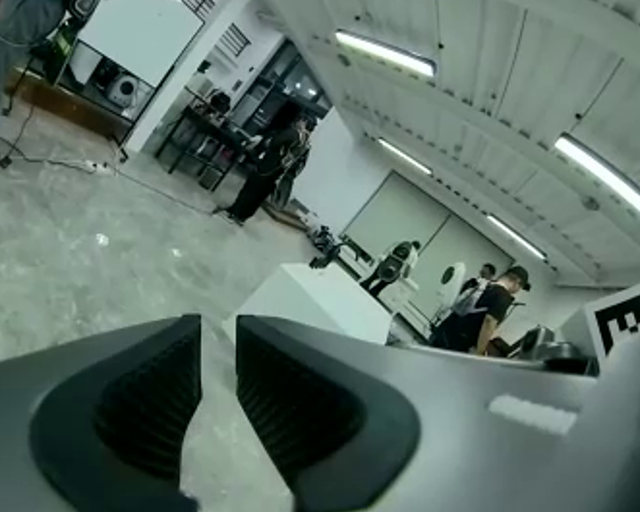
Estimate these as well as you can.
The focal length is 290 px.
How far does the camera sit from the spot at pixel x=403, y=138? approx. 530.8 cm
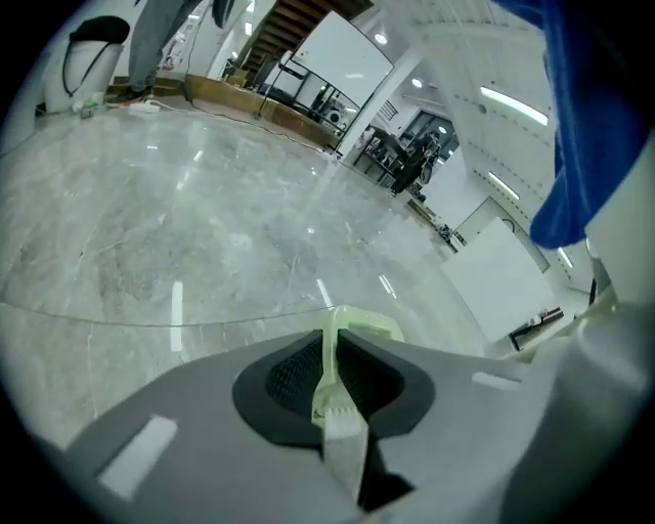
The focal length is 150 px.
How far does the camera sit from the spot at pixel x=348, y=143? approx. 235.7 cm
